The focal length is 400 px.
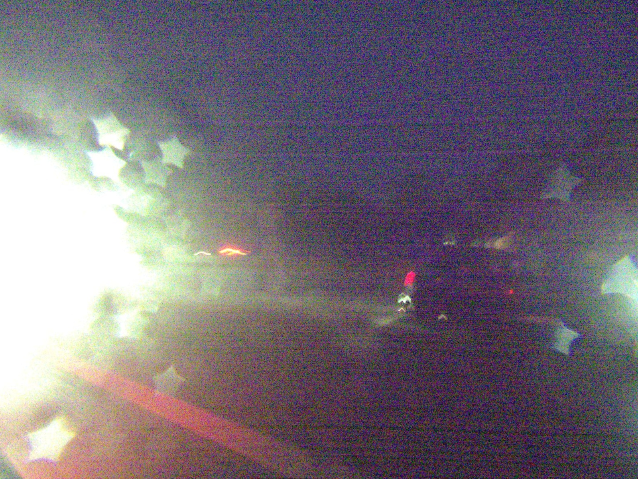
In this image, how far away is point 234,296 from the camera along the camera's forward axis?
1093 cm

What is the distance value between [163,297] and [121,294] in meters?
1.84

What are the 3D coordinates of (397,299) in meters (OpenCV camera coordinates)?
(1.35, 1.01, 7.01)

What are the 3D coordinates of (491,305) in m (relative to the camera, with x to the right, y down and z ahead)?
(2.55, 0.96, 6.12)

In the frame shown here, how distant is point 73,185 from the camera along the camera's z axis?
3097mm

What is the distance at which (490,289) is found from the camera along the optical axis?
6.11 metres

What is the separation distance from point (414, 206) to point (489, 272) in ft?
186

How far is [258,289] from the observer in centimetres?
1263

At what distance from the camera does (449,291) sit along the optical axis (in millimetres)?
6468

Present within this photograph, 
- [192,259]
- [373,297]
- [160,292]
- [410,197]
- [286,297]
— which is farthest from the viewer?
[410,197]

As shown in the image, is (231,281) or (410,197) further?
(410,197)

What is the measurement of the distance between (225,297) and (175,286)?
3840 millimetres

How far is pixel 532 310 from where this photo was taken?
616 centimetres

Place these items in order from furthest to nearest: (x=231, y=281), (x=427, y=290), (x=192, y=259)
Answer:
(x=192, y=259) → (x=231, y=281) → (x=427, y=290)

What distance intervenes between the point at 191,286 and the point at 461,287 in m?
10.0

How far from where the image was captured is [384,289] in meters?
7.17

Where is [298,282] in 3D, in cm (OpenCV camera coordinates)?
(-77, 154, 1447)

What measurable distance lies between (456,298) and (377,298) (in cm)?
137

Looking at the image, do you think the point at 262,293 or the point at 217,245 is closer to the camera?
the point at 217,245

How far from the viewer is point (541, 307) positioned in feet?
20.7

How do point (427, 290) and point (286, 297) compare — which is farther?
point (286, 297)

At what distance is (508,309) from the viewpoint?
6.11 metres

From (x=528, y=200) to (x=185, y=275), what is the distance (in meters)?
42.8
